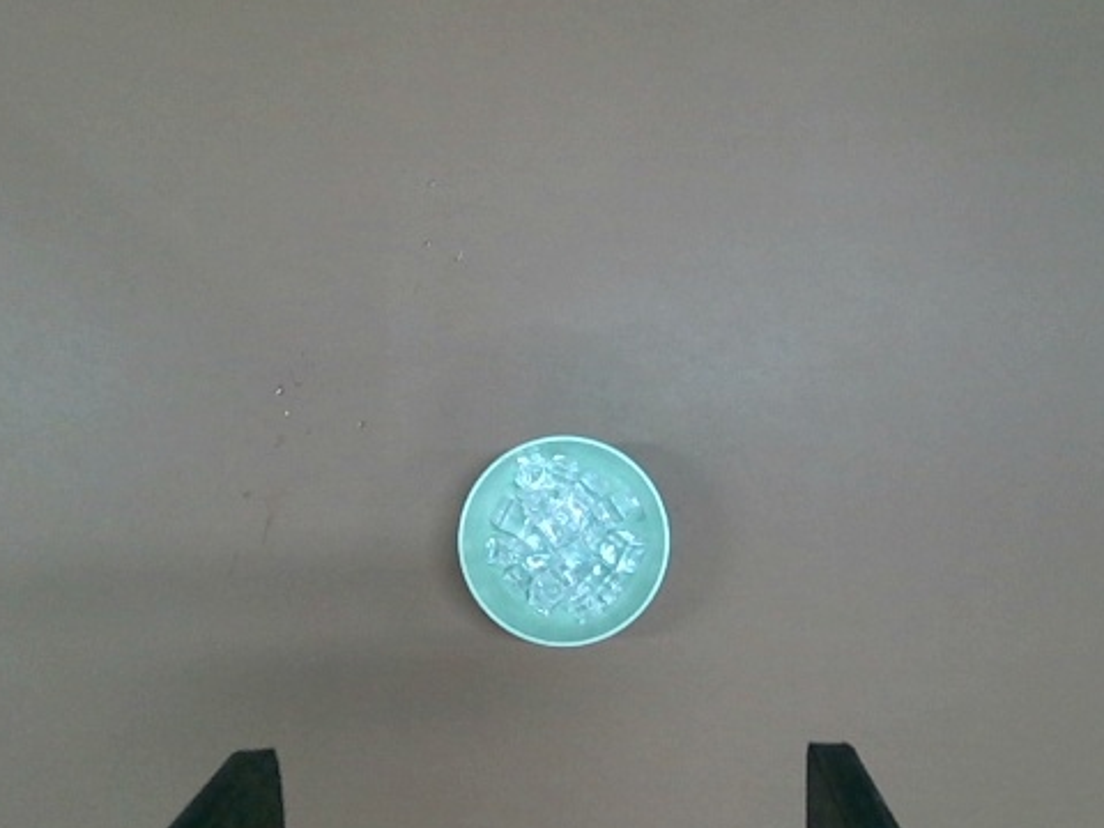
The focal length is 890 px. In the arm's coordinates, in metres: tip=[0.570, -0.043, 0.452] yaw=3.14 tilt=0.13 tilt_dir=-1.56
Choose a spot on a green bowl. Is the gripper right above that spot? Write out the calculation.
Green bowl: pixel (610, 502)
Going straight down, the gripper lands at: (583, 534)
Offset right in the picture ≈ 0.018 m
Offset up in the picture ≈ 0.021 m
Picture right, in the arm's axes = (cos(yaw), sin(yaw)) = (cos(3.14), sin(3.14)) = (-1.000, 0.002)
Picture up, in the arm's axes = (-sin(yaw), cos(yaw)) = (-0.002, -1.000)
Move = offset right · picture right + offset up · picture up = 0.018 · (-1.000, 0.002) + 0.021 · (-0.002, -1.000) = (-0.018, -0.021) m
Target = tip + move = (0.570, -0.043) + (-0.018, -0.021) = (0.552, -0.064) m
Length of the move = √((-0.018)² + (-0.021)²) = 0.028 m
Lined up (within 0.02 m)? 0.028 ≥ 0.02, so no
